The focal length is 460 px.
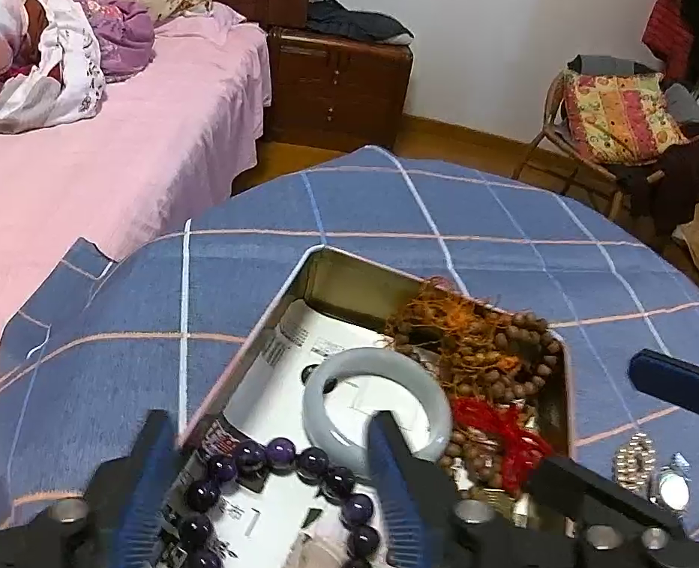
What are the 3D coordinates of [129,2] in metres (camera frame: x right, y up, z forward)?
(-0.561, 0.788, 0.987)

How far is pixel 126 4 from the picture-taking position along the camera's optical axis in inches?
38.04

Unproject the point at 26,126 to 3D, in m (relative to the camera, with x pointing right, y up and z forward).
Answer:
(-0.587, 0.309, 0.672)

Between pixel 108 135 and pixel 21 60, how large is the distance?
329 mm

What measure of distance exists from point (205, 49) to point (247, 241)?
1.193m

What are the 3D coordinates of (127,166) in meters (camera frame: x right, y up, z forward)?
(-0.333, 0.185, 0.633)

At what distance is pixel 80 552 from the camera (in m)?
0.057

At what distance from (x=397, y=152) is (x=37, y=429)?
1.882m

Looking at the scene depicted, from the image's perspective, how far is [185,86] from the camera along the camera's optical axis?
950mm

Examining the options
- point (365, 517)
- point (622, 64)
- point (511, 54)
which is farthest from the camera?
point (511, 54)

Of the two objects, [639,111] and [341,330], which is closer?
[341,330]

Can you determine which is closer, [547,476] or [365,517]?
[547,476]

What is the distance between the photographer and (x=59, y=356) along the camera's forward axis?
0.677 feet

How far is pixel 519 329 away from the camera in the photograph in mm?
225

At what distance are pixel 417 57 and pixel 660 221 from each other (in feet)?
4.205

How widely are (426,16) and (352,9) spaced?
33.2 centimetres

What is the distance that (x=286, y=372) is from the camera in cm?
22.5

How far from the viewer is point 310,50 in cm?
153.2

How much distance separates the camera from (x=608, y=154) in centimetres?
127.3

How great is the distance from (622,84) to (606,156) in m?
0.351

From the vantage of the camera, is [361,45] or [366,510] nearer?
[366,510]

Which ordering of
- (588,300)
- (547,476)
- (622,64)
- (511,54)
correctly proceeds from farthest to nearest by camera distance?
1. (511,54)
2. (622,64)
3. (588,300)
4. (547,476)

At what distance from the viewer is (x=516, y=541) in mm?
71
